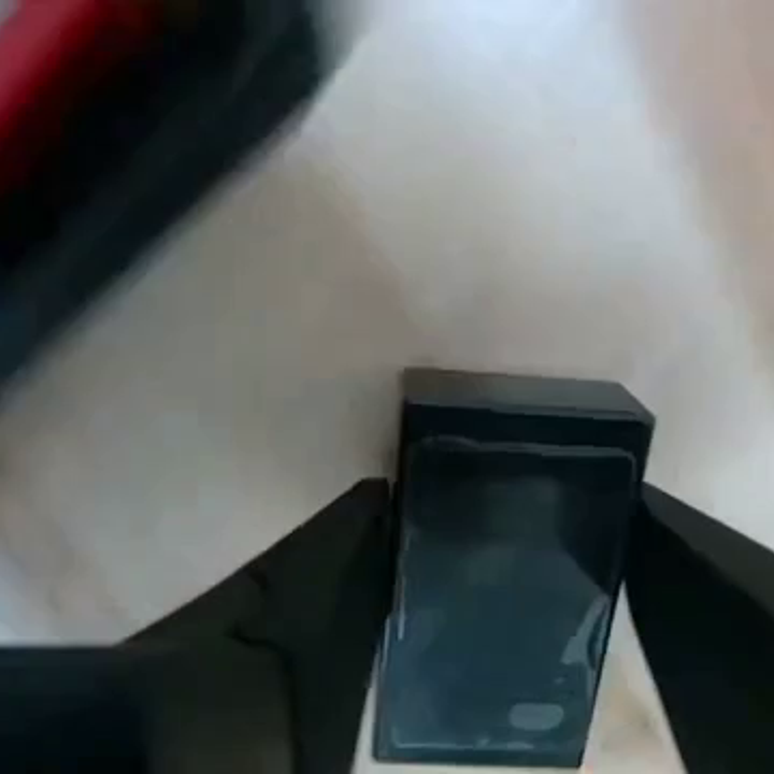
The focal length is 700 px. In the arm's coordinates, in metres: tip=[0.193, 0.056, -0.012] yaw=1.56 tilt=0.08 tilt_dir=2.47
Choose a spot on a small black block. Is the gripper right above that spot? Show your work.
Small black block: pixel (508, 579)
Spot straight below the gripper: (505, 507)
Offset right in the picture ≈ -0.002 m
Offset up in the picture ≈ -0.003 m
Picture right, in the arm's axes = (cos(yaw), sin(yaw)) = (cos(1.56), sin(1.56)) = (0.011, 1.000)
Picture up, in the arm's axes = (-sin(yaw), cos(yaw)) = (-1.000, 0.011)
Move = offset right × picture right + offset up × picture up = -0.002 × (0.011, 1.000) + (-0.003) × (-1.000, 0.011) = (0.003, -0.002) m
Target = tip + move = (0.193, 0.056) + (0.003, -0.002) = (0.196, 0.054) m
Distance to move = √(0.003² + (-0.002)²) = 0.004 m
Lined up (within 0.02 m)? 0.004 < 0.02, so yes
